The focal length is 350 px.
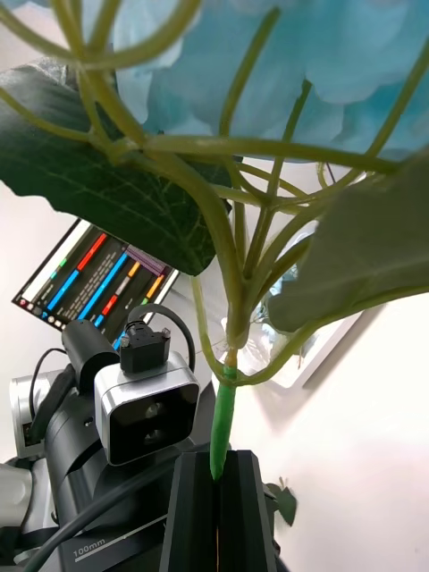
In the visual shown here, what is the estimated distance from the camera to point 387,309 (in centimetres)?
60.4

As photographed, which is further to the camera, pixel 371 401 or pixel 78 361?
pixel 371 401

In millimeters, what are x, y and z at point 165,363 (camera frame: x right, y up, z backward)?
(-20, -35, -161)

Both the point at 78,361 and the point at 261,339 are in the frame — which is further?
the point at 261,339

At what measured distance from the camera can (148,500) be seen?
0.548 feet

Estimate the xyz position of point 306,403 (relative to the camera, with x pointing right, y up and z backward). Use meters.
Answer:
(0.176, -0.214, -0.642)

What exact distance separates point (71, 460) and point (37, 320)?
181.6cm

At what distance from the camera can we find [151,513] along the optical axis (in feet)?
0.535

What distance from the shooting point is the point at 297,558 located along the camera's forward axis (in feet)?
1.583

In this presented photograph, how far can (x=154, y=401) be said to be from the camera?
0.478 feet

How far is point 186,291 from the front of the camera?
2380 mm

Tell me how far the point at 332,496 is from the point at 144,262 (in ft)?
5.679

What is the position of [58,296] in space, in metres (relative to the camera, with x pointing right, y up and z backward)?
(-0.787, -0.047, -1.820)

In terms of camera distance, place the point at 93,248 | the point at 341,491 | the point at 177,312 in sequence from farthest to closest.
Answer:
the point at 177,312
the point at 93,248
the point at 341,491

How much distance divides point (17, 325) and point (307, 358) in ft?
5.337

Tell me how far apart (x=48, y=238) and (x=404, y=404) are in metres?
1.917

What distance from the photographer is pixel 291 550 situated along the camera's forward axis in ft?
1.632

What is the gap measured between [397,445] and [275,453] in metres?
0.240

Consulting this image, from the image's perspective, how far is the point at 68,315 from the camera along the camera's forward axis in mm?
1834

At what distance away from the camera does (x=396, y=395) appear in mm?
496

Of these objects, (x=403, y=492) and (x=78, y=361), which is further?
(x=403, y=492)

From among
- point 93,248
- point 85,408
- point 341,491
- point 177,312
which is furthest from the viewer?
point 177,312

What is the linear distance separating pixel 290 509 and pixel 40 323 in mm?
1639
